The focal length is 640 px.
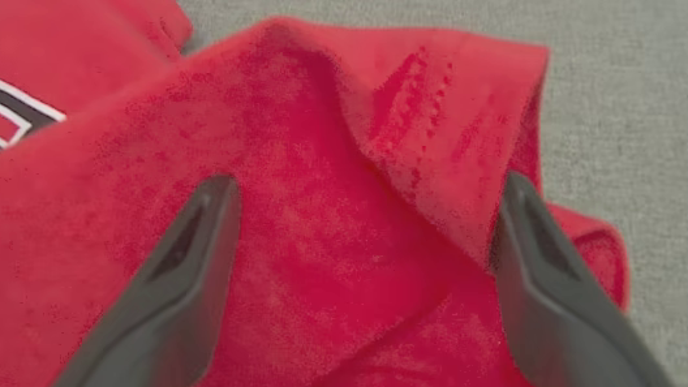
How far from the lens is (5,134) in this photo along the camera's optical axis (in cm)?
16.8

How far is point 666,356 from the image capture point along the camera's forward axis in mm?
150

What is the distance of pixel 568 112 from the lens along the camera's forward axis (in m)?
0.192

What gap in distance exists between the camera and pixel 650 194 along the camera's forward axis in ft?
0.572

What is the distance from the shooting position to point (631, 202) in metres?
0.173

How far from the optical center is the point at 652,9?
0.219m

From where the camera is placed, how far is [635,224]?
0.556ft

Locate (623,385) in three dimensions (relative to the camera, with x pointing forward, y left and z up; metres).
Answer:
(0.071, -0.030, -0.021)

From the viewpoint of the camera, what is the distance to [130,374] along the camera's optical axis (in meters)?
0.073

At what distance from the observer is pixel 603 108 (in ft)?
0.632
